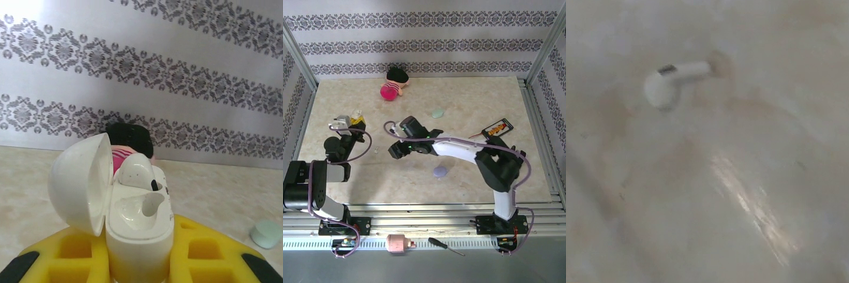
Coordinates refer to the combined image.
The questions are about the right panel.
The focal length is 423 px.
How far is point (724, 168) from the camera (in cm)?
18.5
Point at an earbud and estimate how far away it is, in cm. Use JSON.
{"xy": [674, 84], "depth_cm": 19.5}
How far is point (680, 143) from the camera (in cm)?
19.3
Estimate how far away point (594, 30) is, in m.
0.222
